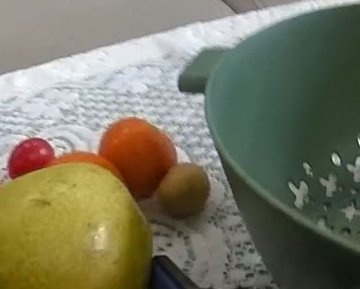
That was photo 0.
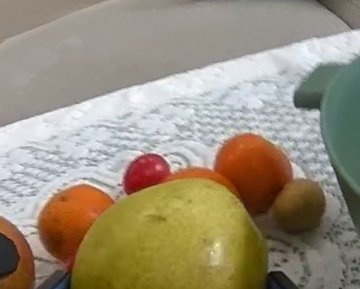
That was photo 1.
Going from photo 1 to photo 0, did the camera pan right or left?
right
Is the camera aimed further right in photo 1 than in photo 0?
no
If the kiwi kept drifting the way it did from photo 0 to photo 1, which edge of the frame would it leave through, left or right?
right
